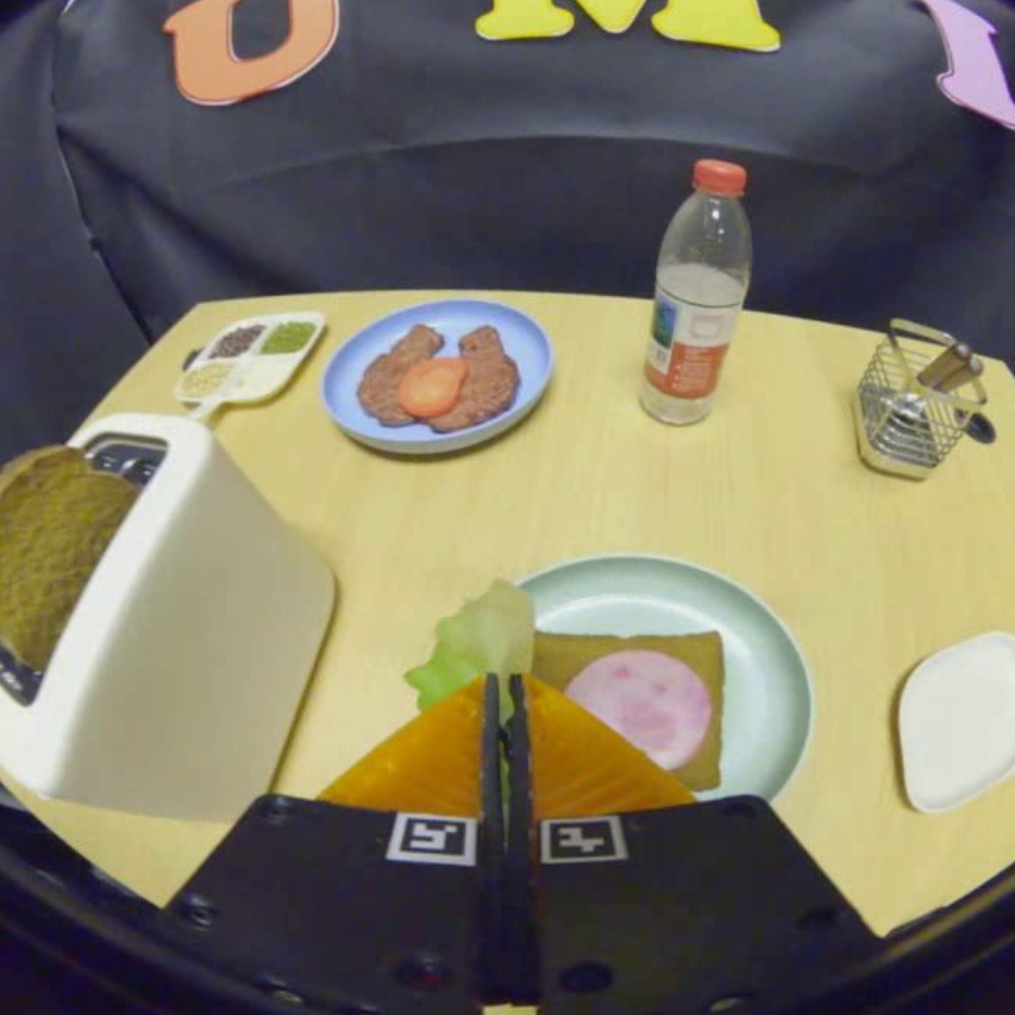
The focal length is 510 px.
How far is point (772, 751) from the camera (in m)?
0.199
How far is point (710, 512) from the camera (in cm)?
33.8
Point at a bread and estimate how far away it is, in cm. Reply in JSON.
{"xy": [567, 652], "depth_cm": 25.0}
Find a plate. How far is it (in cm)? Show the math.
Location: (456, 315)
Edge pixels: (326, 405), (552, 349)
Span in the image = sqrt((552 - 326)^2 + (405 - 349)^2) = 233 px
Real span: about 21.0 cm
Distance = focal length * real span / span in the image = 510 * 21.0 / 233 = 46.0 cm
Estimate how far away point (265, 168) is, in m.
0.532
